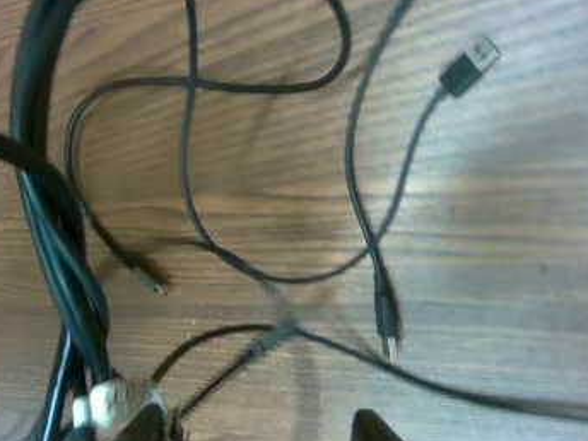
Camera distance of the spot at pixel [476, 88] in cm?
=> From where the picture was taken, the spot at pixel [476, 88] is about 29.5 centimeters away.
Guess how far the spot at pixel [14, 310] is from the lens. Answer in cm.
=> The spot at pixel [14, 310] lies at roughly 42.8 centimeters from the camera.
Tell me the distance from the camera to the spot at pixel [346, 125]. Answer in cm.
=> The distance from the camera to the spot at pixel [346, 125] is 32.0 centimeters.
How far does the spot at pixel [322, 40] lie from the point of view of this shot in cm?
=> In this image, the depth of the spot at pixel [322, 40] is roughly 31.9 centimeters.
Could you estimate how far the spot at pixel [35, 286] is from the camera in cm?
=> The camera sees the spot at pixel [35, 286] at a depth of 41.6 centimeters.
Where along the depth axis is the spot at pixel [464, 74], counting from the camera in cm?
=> The photo places the spot at pixel [464, 74] at a depth of 29.5 centimeters.
